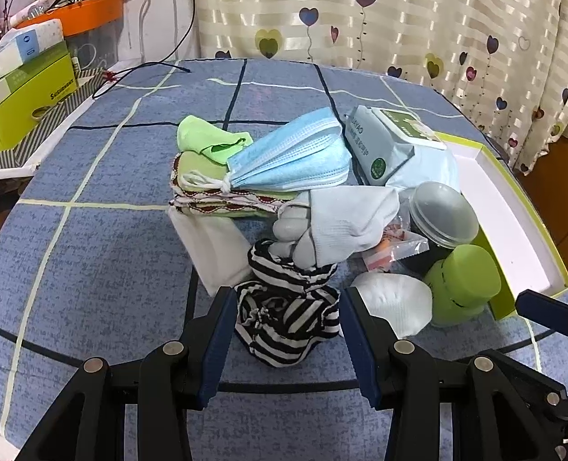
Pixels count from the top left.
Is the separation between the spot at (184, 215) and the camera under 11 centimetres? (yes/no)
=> no
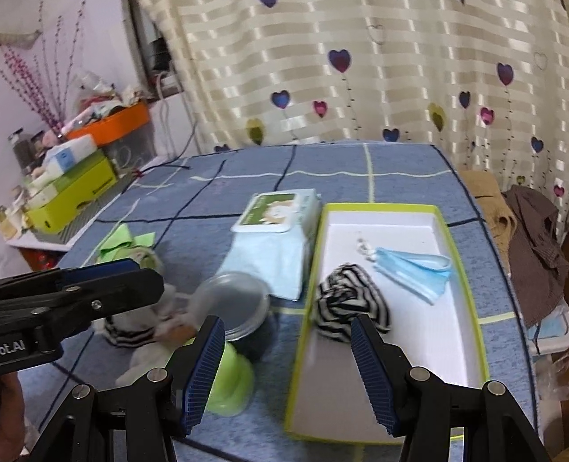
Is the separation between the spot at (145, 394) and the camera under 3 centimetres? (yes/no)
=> no
